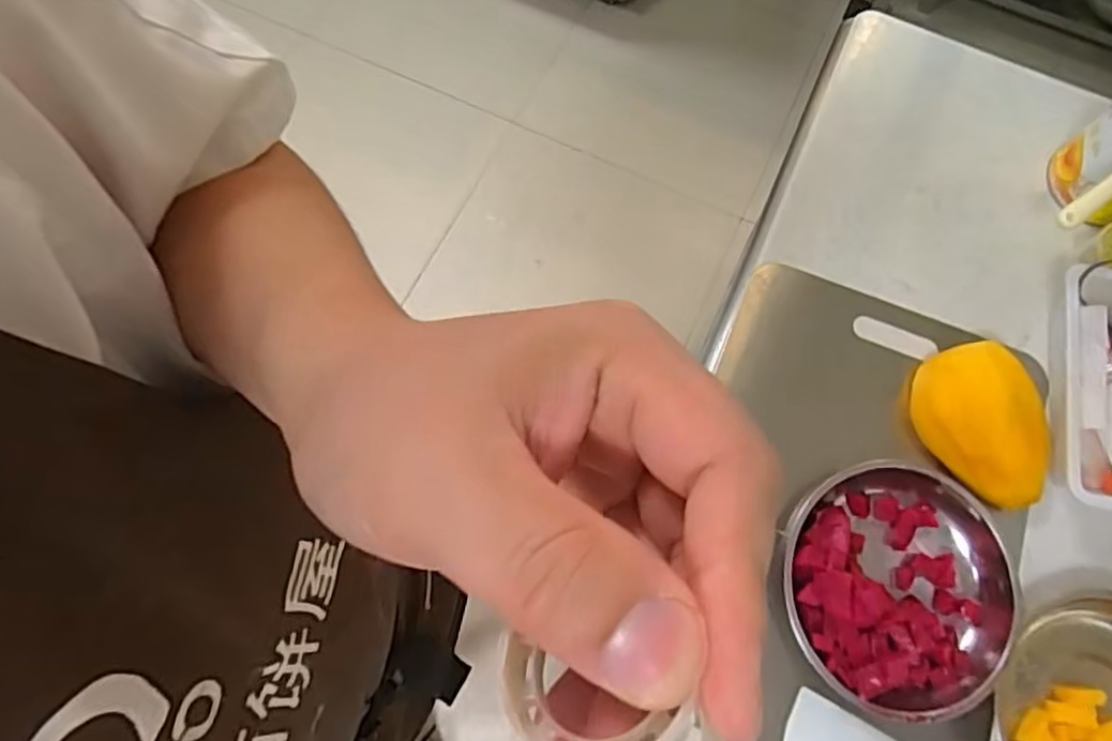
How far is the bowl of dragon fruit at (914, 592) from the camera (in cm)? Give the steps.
Edge pixels: (899, 462), (901, 721)
Real size: about 21.0 cm
Size in the image = sqrt((901 - 899)^2 + (721 - 462)^2) = 259 px
Focal length: about 680 px
Depth = focal length * real size / size in the image = 680 * 21.0 / 259 = 55.1 cm
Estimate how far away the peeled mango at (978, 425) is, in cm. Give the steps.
Edge pixels: (993, 339), (993, 508)
Real size: about 14.9 cm
Size in the image = 508 - 339 = 169 px
Depth = focal length * real size / size in the image = 680 * 14.9 / 169 = 60.0 cm
